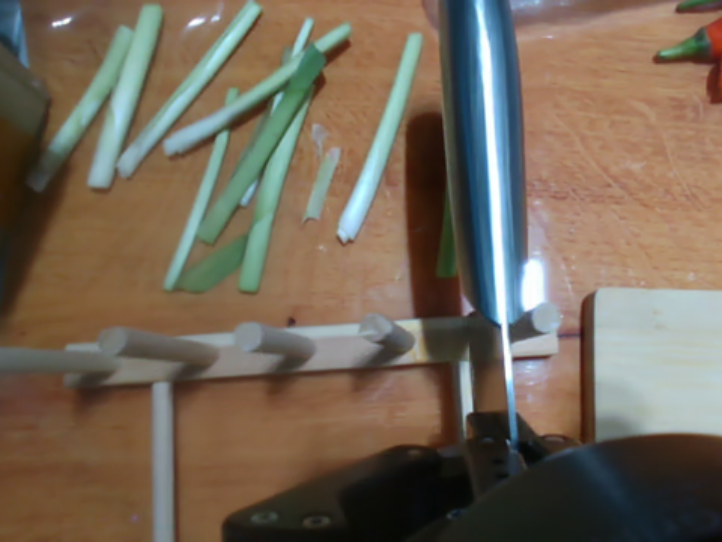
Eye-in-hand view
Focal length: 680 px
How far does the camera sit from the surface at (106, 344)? Approximately 200 mm.
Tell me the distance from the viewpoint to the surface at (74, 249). Close to 328 mm.
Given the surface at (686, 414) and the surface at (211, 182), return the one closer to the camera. The surface at (686, 414), I think.
